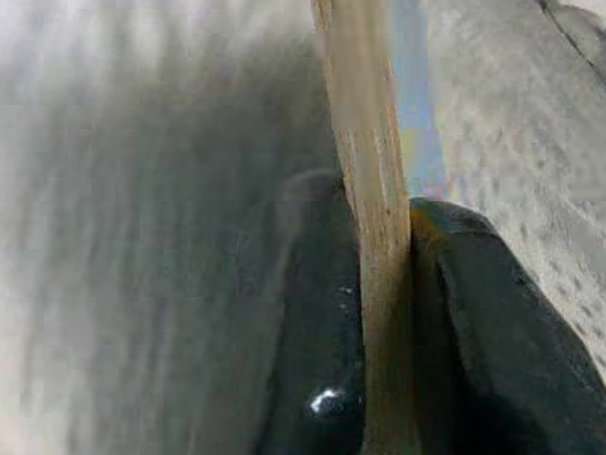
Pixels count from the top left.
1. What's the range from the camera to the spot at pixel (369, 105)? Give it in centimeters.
The spot at pixel (369, 105) sits about 7.6cm away.
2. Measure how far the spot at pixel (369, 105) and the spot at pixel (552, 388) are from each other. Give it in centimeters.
The distance is about 3.9cm.
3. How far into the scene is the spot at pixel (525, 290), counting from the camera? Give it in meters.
The depth is 0.069m.
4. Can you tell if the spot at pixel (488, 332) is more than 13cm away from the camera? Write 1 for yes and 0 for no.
0
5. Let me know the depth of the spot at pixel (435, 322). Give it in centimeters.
Depth: 7.0cm.
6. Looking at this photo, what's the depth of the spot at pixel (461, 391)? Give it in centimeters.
Close to 6.3cm.
